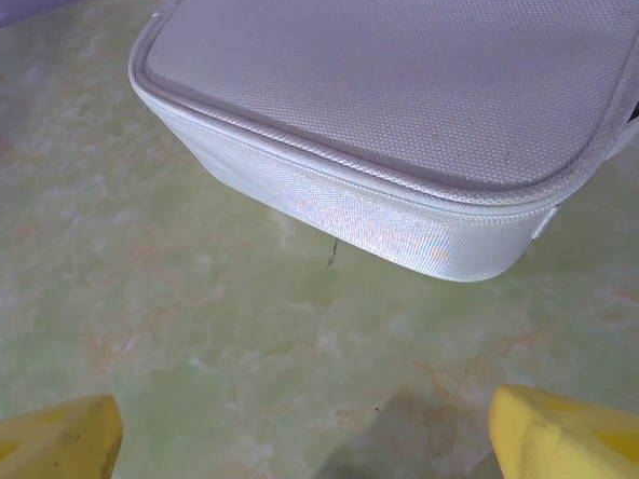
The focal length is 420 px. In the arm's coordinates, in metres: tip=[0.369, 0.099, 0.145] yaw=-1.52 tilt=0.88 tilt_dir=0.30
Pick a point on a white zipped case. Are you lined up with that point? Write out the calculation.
White zipped case: at (380, 95)
Spot straight below the gripper: (383, 418)
Error right in the image: about 0.024 m
Error up in the image: about 0.113 m
Image right, in the arm's axes = (cos(yaw), sin(yaw)) = (cos(-1.52), sin(-1.52)) = (0.051, -0.999)
Image up, in the arm's axes = (-sin(yaw), cos(yaw)) = (0.999, 0.051)
Move = error right * image right + error up * image up = 0.024 * (0.051, -0.999) + 0.113 * (0.999, 0.051) = (0.114, -0.018) m
Goal = tip + move = (0.369, 0.099) + (0.114, -0.018) = (0.483, 0.081) m
Distance to move = sqrt(0.114^2 + (-0.018)^2) = 0.115 m
Lined up (within 0.02 m)? 0.115 >= 0.02, so no
